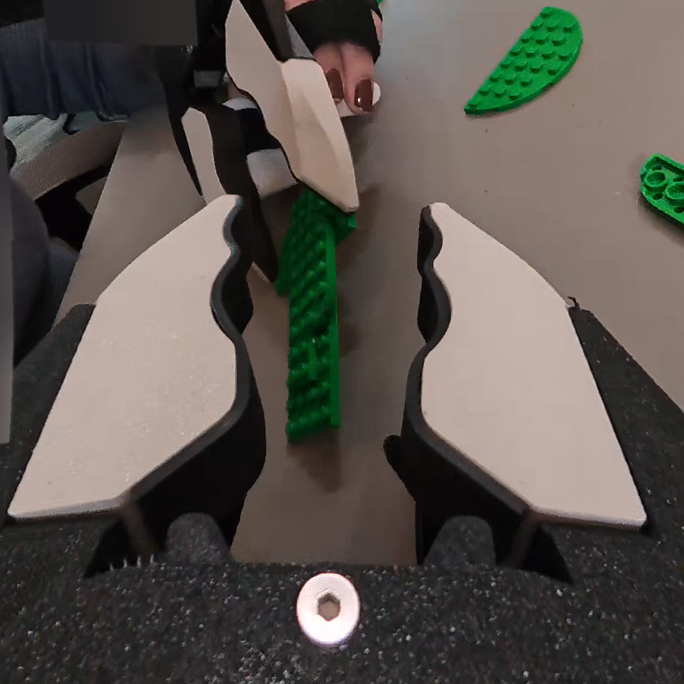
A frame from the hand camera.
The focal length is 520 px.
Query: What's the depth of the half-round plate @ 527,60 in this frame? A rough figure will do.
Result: 208 mm
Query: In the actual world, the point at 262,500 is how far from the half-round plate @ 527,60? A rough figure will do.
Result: 205 mm
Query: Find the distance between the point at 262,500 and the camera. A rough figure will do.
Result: 195 mm
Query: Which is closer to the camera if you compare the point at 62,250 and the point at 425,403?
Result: the point at 425,403
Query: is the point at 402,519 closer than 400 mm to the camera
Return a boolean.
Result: true
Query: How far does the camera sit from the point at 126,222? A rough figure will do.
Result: 347 mm
